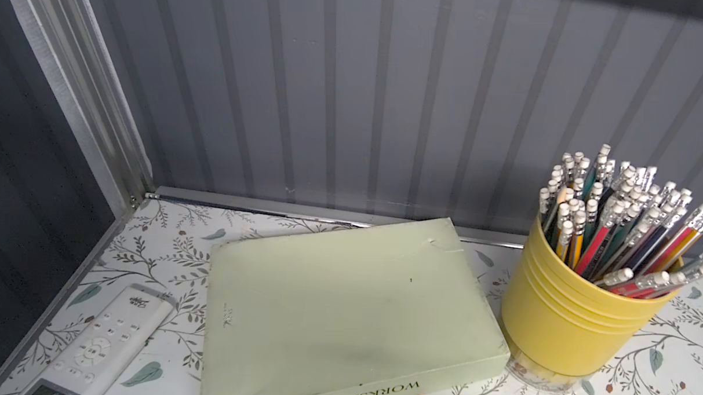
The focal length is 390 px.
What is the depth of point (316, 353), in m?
0.345
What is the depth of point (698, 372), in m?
0.424
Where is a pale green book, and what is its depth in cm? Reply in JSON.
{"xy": [350, 319], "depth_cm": 37.0}
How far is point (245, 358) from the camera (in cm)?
33.3
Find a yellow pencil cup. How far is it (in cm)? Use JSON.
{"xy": [567, 322], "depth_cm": 31.1}
